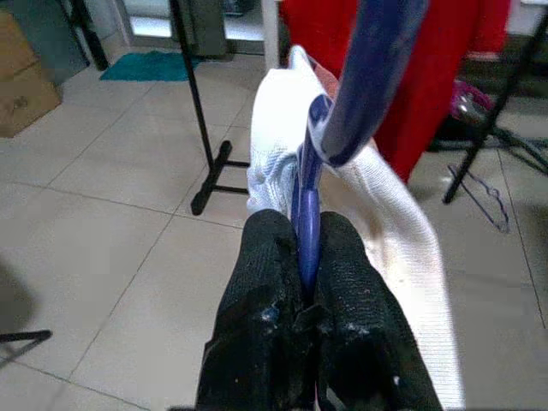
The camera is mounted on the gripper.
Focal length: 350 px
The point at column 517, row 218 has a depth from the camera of 110 centimeters.
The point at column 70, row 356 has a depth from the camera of 86 centimeters.
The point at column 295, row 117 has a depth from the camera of 12 centimeters.
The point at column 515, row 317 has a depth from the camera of 87 centimeters.
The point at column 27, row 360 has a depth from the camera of 86 centimeters.
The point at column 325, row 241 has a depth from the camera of 8 centimeters.
